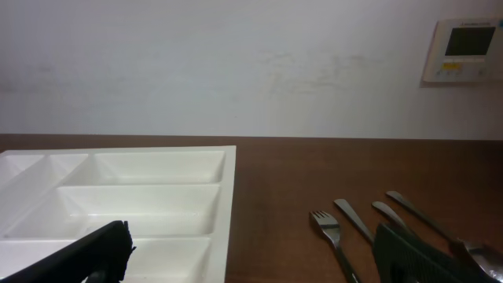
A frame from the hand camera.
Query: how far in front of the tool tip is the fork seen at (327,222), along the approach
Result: 0.206m
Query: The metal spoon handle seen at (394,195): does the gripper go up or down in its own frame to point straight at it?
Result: down
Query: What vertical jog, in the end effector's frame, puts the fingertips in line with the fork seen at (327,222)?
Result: down 0.182m
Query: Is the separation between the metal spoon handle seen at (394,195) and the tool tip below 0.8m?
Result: yes
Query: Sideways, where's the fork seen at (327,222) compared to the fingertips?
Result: right 0.108m
